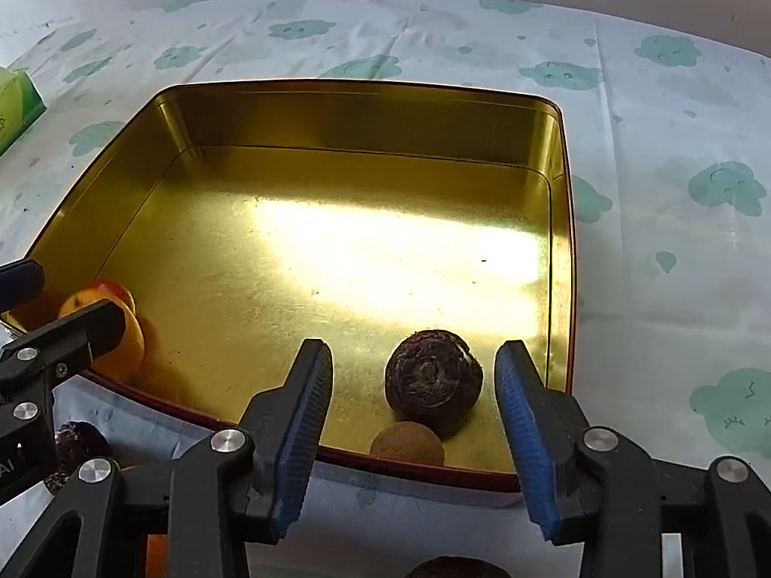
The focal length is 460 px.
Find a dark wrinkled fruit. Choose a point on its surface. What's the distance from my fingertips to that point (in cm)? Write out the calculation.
Where the fingertips would meet: pixel (417, 361), depth ≈ 12.9 cm
Dark wrinkled fruit: pixel (434, 382), depth ≈ 15.2 cm
Forward = object depth − fingertip depth = 15.2 − 12.9 = 2.3 cm
Right of the fingertips ≈ 0.6 cm
Down from the fingertips ≈ 1.4 cm
Distance = √(forward² + right² + down²) = √(2.3² + 0.6² + 1.4²) = 2.8 cm
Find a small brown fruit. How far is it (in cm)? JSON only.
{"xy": [408, 447], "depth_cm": 13.5}
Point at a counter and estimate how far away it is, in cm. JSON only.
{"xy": [754, 190], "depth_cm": 23.5}
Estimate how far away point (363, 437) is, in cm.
16.2
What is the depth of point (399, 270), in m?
0.212
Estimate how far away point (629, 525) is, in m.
0.054
